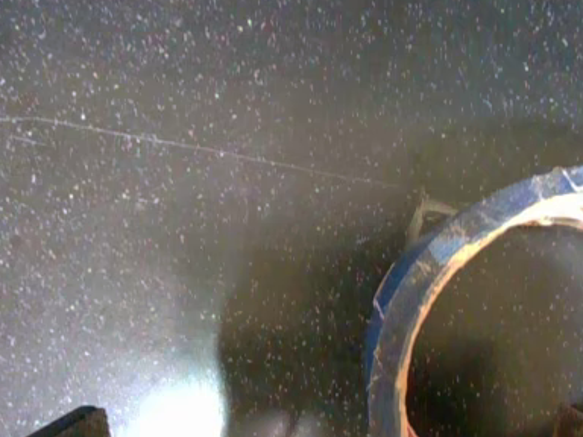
I need to center on the blue tape roll near (562, 364). Shift left or right? Tell me briefly. -> I'm going with right.
How much more forward travel do the fingers need to be level with the blue tape roll near (562, 364)? Tell me briefly. -> Roughly 0.032 m ahead of the tips.
